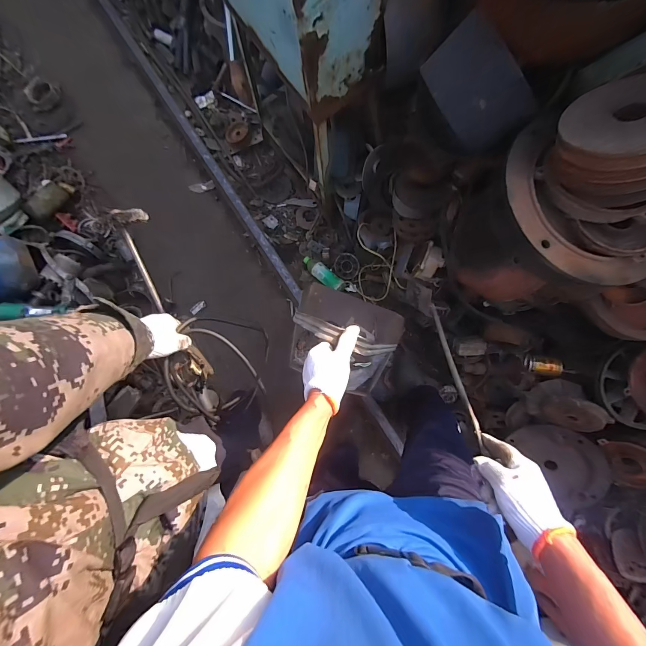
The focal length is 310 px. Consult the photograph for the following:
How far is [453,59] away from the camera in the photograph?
62.2 cm

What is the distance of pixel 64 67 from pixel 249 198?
3.636 feet

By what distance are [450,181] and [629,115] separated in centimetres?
46.6

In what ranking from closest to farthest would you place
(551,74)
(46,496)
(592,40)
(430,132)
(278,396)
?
(46,496)
(592,40)
(551,74)
(430,132)
(278,396)

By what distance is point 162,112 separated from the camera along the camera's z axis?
1.410 m

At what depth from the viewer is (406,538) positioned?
41.5cm

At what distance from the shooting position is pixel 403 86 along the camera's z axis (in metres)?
0.775

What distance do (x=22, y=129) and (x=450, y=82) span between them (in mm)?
1866

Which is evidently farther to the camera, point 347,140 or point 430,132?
point 347,140

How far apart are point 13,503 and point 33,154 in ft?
5.779

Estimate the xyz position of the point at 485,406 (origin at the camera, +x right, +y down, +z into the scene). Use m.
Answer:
(0.600, 0.308, 1.145)

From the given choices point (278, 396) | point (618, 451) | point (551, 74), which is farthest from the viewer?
point (278, 396)

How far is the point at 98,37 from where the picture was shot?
1.482m

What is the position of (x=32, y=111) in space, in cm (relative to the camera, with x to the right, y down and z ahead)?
(-134.0, -97.7, 142.9)

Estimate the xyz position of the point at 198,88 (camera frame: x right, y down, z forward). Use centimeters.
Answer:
(-57.4, -108.2, 142.9)

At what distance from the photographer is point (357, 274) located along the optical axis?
4.269ft

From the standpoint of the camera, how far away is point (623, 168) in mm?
538

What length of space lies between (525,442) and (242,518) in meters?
1.051

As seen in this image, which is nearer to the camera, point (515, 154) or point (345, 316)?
point (515, 154)

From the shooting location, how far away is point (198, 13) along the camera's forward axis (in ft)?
4.412

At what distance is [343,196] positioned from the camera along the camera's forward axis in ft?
3.821

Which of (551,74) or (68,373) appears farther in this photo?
(551,74)

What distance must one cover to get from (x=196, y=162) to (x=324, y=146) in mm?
788
